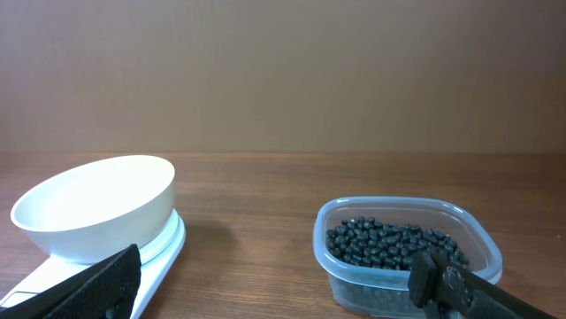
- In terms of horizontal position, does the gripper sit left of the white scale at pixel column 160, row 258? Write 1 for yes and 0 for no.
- 0
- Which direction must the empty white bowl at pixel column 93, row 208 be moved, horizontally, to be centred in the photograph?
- right
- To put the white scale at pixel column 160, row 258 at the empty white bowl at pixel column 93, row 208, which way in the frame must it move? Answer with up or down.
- up
